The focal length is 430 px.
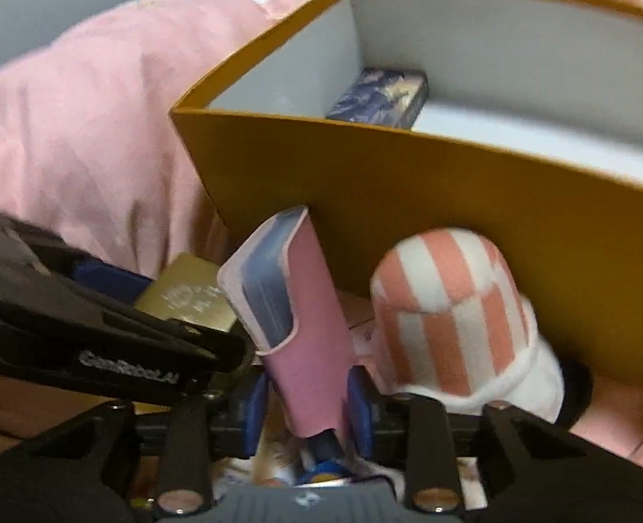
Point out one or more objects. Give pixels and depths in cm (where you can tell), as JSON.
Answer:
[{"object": "open orange box", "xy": [520, 205], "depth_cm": 13.8}, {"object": "small dark card box", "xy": [378, 98], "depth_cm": 31.9}, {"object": "pink-and-white striped plush", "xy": [456, 321], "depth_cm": 13.1}, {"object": "gold gift box", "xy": [186, 299]}, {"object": "pink notebook", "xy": [293, 321], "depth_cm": 12.4}]

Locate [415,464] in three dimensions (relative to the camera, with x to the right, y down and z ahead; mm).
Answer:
(16, 34, 66)

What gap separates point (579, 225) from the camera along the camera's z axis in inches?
5.07

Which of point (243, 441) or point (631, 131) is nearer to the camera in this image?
point (243, 441)

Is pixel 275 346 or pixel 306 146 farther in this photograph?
pixel 306 146

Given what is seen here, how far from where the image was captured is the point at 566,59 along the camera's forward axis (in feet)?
0.84

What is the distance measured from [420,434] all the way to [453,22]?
310 mm

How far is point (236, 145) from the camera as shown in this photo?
19.2 cm

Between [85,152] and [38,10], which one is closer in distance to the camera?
[85,152]

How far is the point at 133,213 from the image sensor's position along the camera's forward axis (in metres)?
0.22

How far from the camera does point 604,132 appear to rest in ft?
0.90

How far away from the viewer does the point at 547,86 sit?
0.28 m

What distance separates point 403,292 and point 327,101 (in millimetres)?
226

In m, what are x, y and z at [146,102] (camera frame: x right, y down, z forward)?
(-0.102, -0.093, 0.226)

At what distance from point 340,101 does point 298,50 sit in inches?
2.48

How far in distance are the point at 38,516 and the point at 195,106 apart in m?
0.21

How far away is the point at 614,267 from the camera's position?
0.13 meters

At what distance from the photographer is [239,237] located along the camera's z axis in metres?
0.26
